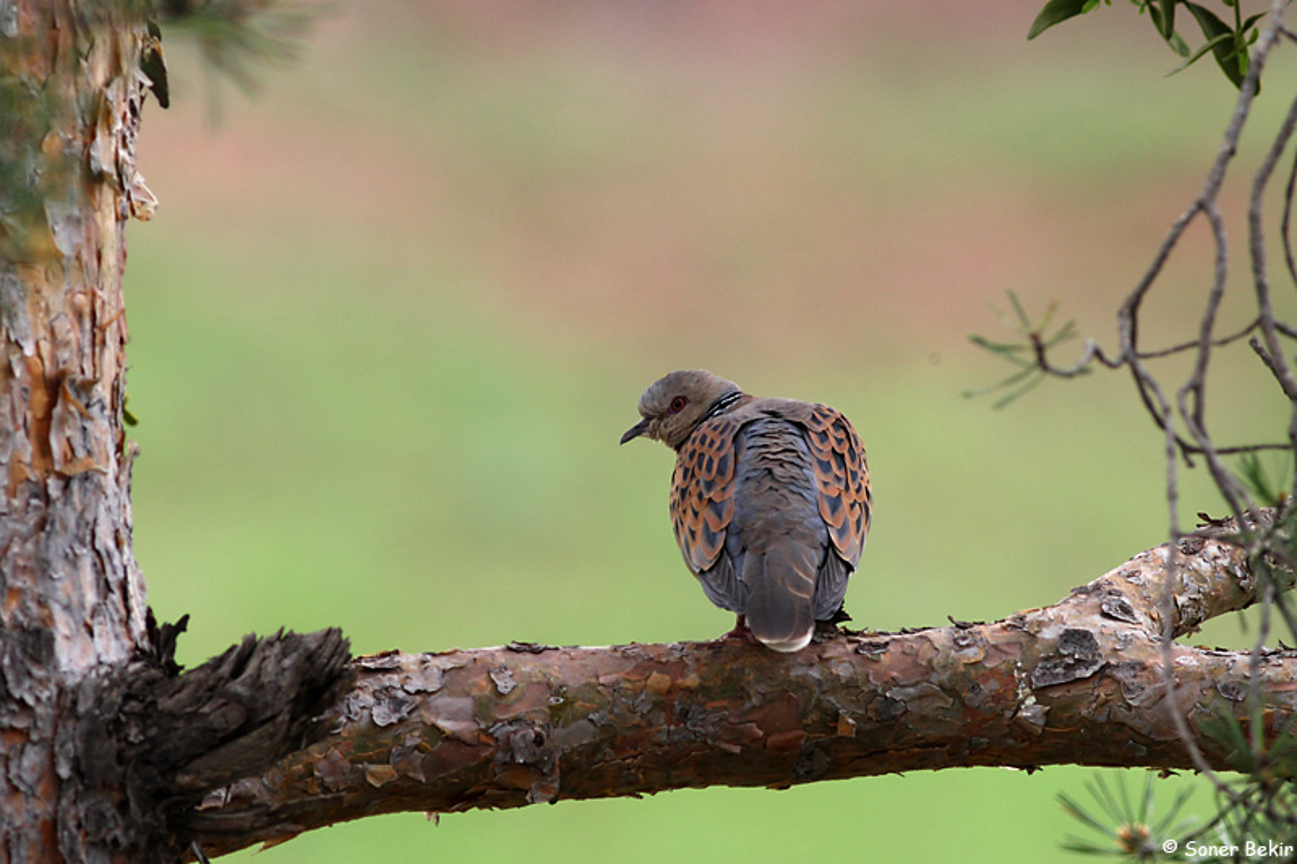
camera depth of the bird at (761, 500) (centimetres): 104
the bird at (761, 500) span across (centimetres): 12
